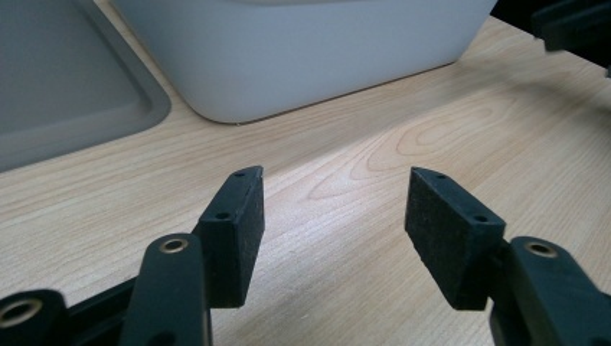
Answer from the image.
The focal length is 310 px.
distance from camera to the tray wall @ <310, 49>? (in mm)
Approx. 182 millimetres.
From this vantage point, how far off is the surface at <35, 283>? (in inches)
Approx. 4.5 inches.
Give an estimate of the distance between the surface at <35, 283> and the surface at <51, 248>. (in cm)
Approx. 1.4 centimetres.
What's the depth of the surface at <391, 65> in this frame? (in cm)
Approx. 24.9 centimetres.
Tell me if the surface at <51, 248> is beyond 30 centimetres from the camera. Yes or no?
No.
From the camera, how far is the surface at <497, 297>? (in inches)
Approx. 2.6 inches.
